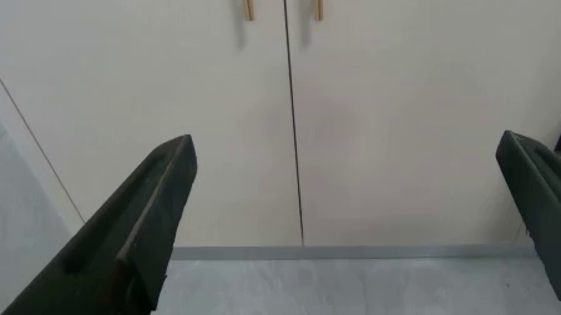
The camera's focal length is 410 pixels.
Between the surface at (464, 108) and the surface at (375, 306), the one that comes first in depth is the surface at (464, 108).
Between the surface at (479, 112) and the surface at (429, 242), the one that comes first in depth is the surface at (479, 112).
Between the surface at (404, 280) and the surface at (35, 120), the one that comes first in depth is the surface at (35, 120).
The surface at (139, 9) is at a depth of 52 centimetres.
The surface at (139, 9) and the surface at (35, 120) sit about 26 centimetres from each other.
